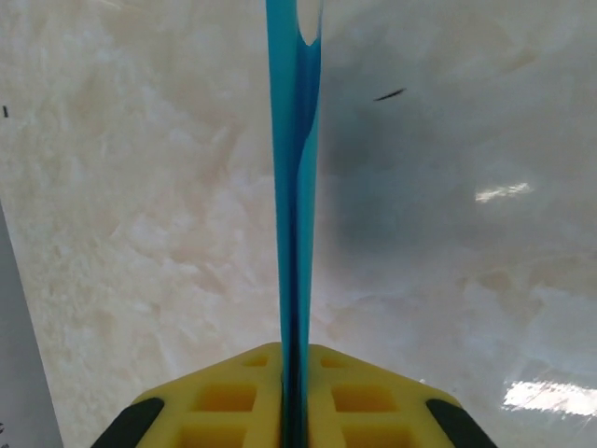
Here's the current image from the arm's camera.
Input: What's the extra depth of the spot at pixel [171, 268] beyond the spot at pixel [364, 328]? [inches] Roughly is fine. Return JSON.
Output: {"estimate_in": 3}
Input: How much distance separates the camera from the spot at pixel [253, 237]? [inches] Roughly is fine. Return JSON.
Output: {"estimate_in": 8}
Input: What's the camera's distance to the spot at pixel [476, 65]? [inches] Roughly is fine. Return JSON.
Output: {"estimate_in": 5}
